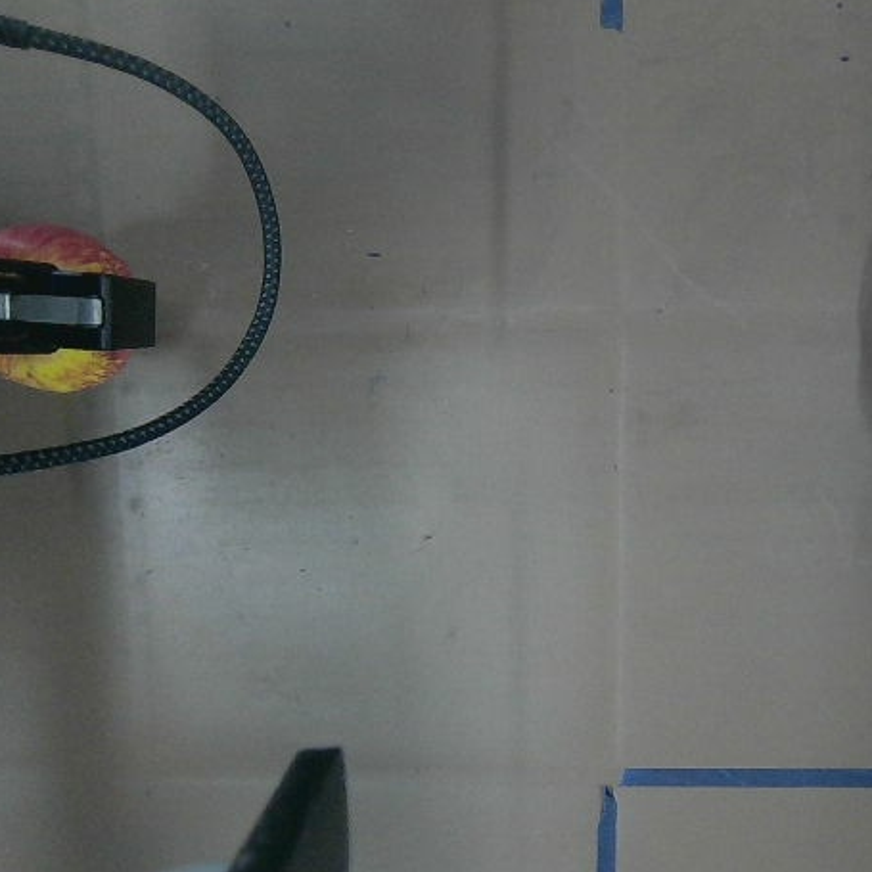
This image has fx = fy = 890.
Question: In the camera's view, would moving the gripper a little to the left bring it sideways nearer to the streaky red-orange apple located at 68,368?
Answer: yes

Question: To push the streaky red-orange apple located at 68,368 off the nearer of the photo's left and right edges, which side of it do I poke, right or left?
Answer: right

